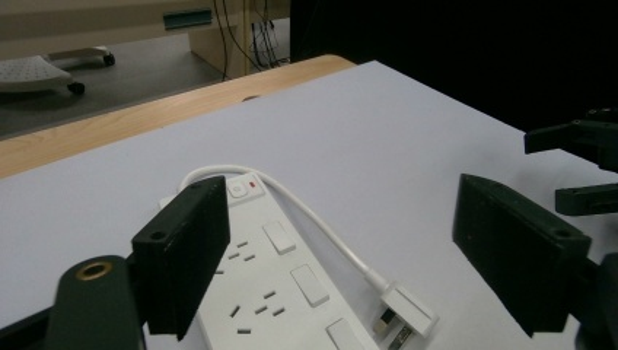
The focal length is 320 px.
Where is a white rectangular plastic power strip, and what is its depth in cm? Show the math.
Position in the image: (276, 306)
Edges: (204, 333), (314, 255)
Apparent span = sqrt((314 - 204)^2 + (333 - 255)^2) = 135 px
True span: about 8.6 cm
Distance from the camera = focal length * true span / apparent span = 320 * 8.6 / 135 = 20.4 cm
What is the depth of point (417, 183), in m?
0.341
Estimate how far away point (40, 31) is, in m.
1.033
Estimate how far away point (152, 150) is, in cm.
33.1
